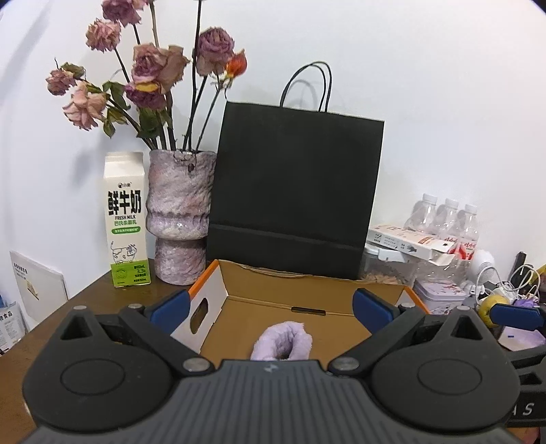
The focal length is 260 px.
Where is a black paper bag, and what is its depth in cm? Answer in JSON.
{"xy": [296, 175], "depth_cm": 37.5}
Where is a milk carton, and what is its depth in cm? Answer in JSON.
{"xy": [124, 168], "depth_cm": 35.8}
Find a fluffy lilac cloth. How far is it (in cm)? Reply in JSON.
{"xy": [283, 340], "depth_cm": 26.2}
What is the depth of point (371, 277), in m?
0.41
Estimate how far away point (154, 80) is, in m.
0.27
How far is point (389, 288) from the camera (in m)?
0.39
